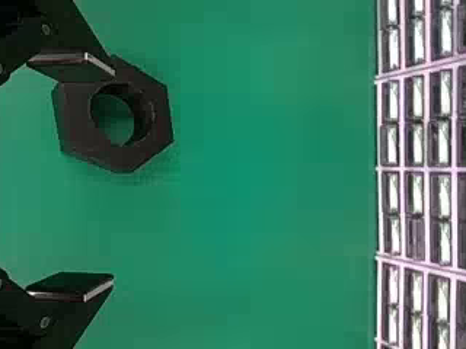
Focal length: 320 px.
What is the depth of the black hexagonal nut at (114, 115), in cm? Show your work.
True span ≈ 8.8 cm
Edges: (57, 124), (169, 107)
Span in the image = √((169 − 57)² + (124 − 107)²) = 113 px
Distance = focal length × true span ÷ span in the image = 320 × 8.8 ÷ 113 = 24.9 cm
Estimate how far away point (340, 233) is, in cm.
53.1
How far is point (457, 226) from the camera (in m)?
0.49
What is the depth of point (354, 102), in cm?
54.5
